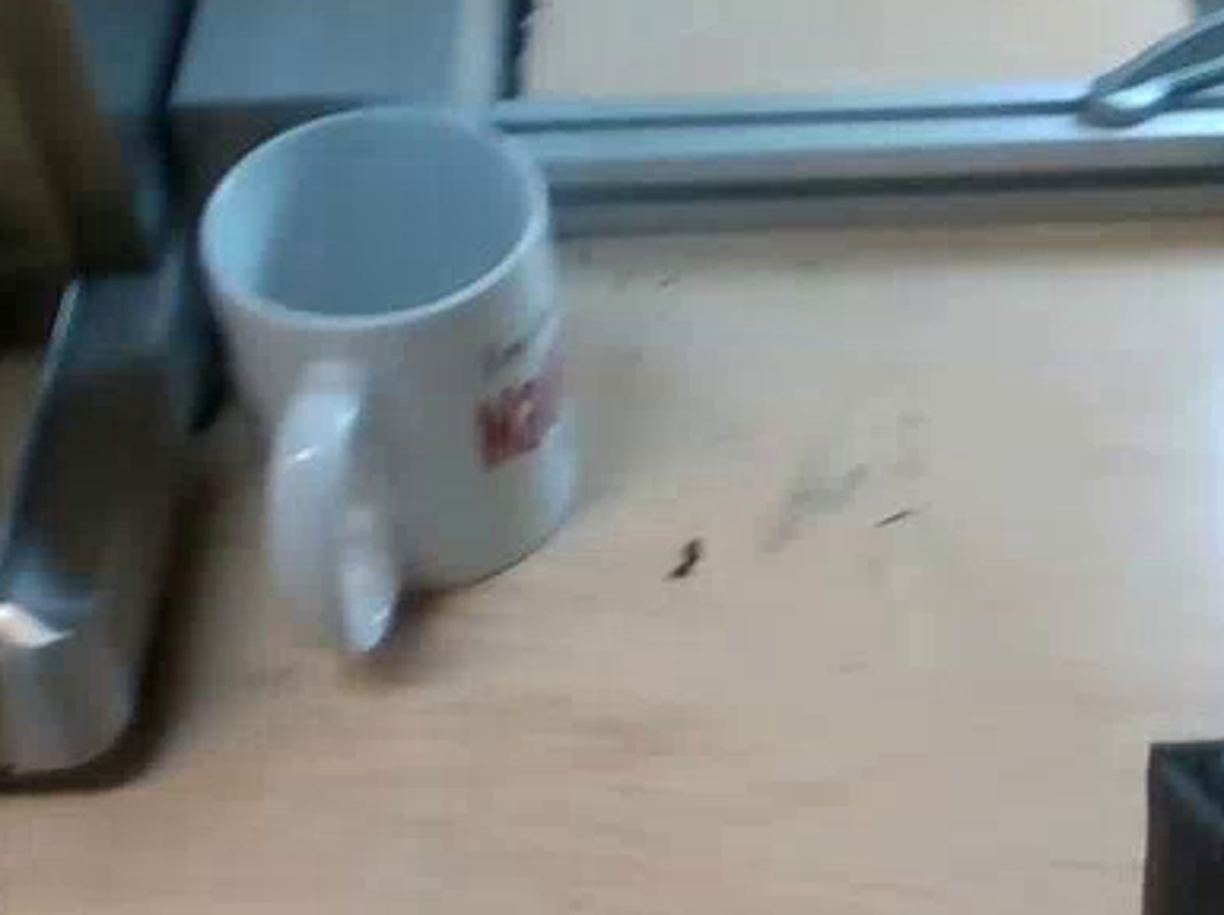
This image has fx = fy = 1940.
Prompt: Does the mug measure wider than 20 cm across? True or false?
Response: False.

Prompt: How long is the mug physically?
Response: 12.2 cm.

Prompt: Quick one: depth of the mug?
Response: 43.4 cm.

